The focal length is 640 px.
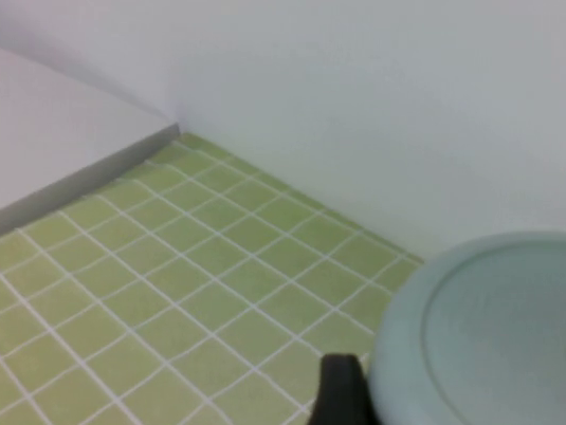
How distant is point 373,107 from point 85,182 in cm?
37.4

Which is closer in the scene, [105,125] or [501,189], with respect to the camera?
[501,189]

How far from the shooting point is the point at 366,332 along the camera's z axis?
1.580ft

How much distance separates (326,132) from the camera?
0.532 metres

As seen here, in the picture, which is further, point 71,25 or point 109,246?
point 71,25

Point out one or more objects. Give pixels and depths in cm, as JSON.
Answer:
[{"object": "white panel", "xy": [36, 143], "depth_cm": 76.6}]

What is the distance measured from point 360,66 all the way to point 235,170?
0.255 meters

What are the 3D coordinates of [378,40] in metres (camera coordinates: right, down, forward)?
(0.065, -0.117, 0.440)

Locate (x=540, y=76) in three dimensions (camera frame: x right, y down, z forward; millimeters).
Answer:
(143, -76, 362)

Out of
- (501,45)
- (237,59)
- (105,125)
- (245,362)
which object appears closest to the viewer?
(501,45)

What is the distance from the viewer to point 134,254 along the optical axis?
58.4 centimetres

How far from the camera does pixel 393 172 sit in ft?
1.617

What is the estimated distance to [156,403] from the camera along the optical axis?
441 mm

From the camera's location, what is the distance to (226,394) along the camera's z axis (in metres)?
0.442

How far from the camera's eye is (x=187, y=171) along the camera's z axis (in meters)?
0.695

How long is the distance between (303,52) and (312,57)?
0.010 m

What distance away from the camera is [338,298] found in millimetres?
515

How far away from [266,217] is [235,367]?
0.188m
